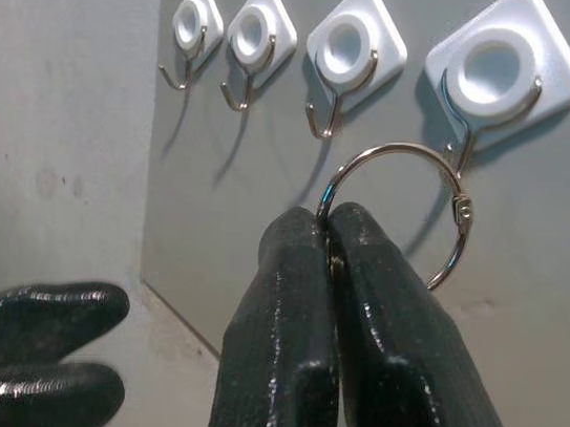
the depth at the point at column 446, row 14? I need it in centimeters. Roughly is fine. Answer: 14 cm.
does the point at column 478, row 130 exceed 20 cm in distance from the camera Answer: No.
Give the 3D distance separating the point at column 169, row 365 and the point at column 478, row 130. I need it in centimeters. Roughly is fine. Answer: 27 cm.
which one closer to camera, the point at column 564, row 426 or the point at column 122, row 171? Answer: The point at column 564, row 426.
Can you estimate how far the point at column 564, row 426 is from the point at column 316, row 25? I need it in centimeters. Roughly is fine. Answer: 17 cm.
